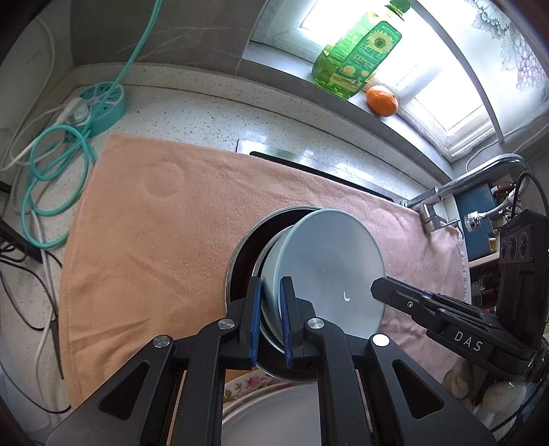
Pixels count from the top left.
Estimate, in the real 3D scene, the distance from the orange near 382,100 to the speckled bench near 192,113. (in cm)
36.3cm
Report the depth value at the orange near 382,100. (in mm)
327mm
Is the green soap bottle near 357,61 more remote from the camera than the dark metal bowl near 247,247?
yes
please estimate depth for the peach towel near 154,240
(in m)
0.183m
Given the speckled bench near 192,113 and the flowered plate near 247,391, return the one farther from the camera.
the speckled bench
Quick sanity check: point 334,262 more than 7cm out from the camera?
yes
